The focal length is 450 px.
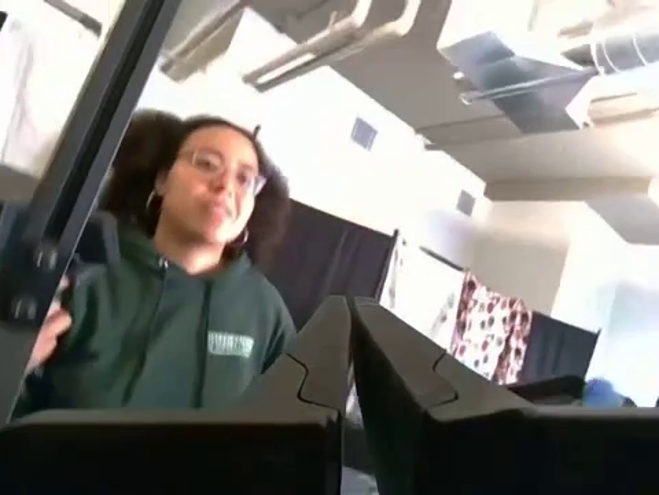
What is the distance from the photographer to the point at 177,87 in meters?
3.323

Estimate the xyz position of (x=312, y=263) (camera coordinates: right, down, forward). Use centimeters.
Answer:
(-11.2, 10.0, 285.8)

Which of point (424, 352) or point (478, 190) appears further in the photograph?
point (478, 190)

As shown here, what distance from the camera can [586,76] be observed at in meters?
2.197

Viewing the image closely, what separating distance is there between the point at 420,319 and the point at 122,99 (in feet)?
10.451

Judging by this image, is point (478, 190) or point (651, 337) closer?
point (651, 337)

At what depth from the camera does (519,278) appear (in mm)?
3812

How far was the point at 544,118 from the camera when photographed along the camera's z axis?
8.870 feet

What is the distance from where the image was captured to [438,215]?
4.157 metres

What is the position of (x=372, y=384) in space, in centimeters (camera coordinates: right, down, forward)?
(0.8, 2.7, 8.7)

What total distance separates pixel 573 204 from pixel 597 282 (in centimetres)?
67.5

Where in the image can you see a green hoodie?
(176,323)

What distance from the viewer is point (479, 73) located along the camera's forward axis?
2502mm

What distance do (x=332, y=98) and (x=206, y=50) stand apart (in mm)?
1089

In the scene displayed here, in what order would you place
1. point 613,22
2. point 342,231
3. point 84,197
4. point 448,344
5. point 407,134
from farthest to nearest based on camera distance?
point 407,134 > point 448,344 > point 342,231 > point 613,22 > point 84,197

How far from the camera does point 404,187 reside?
4042 mm

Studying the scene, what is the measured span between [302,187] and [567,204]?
7.240 ft

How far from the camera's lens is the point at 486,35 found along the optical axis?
222.7 cm
